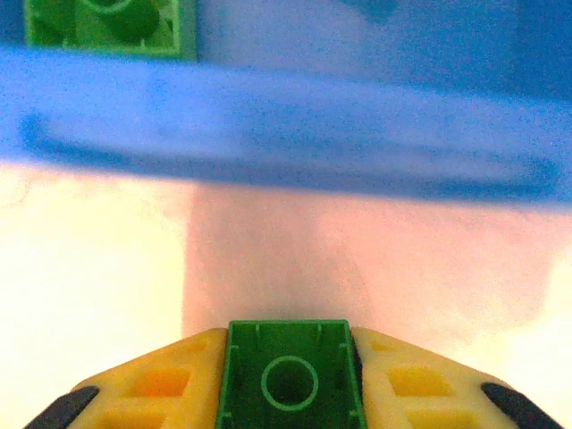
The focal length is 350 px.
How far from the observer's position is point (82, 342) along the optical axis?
0.341 ft

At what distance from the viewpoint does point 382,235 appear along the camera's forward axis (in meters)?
0.106

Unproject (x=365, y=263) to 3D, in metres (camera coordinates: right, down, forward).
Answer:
(0.025, 0.014, 0.106)

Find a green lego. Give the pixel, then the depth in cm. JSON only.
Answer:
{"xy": [288, 358], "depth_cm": 7.6}

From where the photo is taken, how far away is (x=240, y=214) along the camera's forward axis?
104 millimetres

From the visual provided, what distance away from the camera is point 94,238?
0.334 feet

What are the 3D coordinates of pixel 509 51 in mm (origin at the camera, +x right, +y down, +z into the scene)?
(65, -47, 100)

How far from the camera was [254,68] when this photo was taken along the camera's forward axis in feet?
0.326

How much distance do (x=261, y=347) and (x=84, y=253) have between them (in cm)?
6.0

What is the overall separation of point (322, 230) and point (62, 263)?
0.253ft

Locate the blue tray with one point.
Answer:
[286,134]

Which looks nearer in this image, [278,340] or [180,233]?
[278,340]

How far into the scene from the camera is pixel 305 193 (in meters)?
0.104

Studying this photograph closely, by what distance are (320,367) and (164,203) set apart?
62 millimetres

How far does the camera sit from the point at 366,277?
106 mm

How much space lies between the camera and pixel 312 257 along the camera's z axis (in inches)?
4.15

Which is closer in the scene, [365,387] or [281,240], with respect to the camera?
[365,387]

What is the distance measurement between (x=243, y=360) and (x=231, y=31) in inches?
3.45
